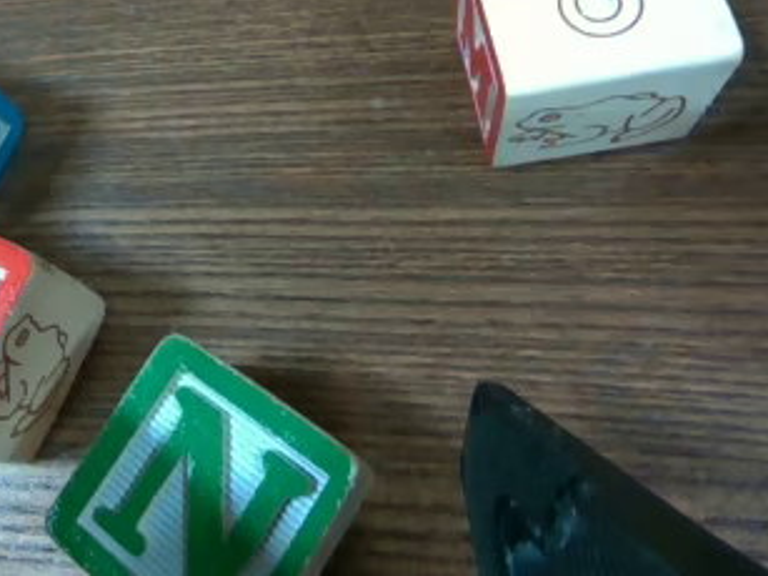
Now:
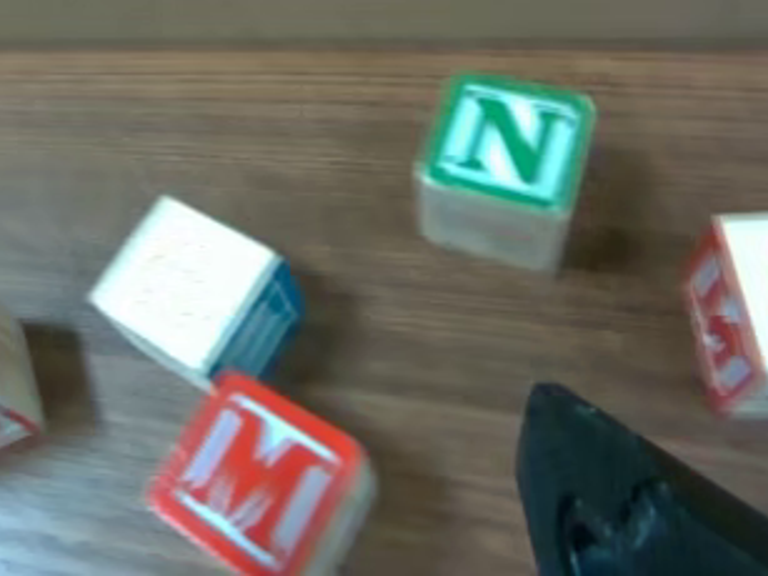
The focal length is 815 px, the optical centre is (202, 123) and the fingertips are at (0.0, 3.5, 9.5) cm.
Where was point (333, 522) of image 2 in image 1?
[0, 348]
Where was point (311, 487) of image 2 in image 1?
out of view
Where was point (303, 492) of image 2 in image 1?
out of view
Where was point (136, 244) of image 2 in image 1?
out of view
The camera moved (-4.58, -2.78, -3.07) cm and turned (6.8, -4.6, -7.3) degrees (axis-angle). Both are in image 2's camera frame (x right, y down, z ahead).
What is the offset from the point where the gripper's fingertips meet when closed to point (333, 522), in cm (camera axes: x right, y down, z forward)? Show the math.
Same point in image 1: (0, 348)
Lens distortion: small
Corrected for the turn = (0, 348) rotated by (-6.8, 4.6, 7.3) degrees = (28, 426)
Shift in x = 28 - 333 = -305 px
Pixels from centre = 28 - 202 = -174 px
Depth = (focal length × move right - pixels from centre × move ahead) / shift = (815 × (-4.58) - (-174) × (-3.07)) / (-305) = (-3732.7 - 534.18) / (-305) = -4266.88 / (-305) = 14.0 cm
Right of the camera = (x - centre x) × depth / focal length = (333 - 202) × 14.0 / 815 = 2.3 cm
Down from the camera = (y - centre y) × depth / focal length = (522 - 123) × 14.0 / 815 = 6.9 cm
Offset = (right, down, depth) - fingertips = (2.3, 6.9, 14.0) - (0.0, 3.5, 9.5) = (2.3, 3.4, 4.5) cm
Would the fingertips close on that exact spot? no
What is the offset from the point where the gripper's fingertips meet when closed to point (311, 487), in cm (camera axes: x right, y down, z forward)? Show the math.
Same point in image 1: out of view, so can't triangulate
Depth by eye ≈ 14.3 cm
Right of the camera = (x - centre x) × depth / focal length = (311 - 202) × 14.3 / 815 = 1.9 cm
Down from the camera = (y - centre y) × depth / focal length = (487 - 123) × 14.3 / 815 = 6.4 cm
Offset = (right, down, depth) - fingertips = (1.9, 6.4, 14.3) - (0.0, 3.5, 9.5) = (1.9, 2.9, 4.8) cm
Would the fingertips close on that exact spot? no
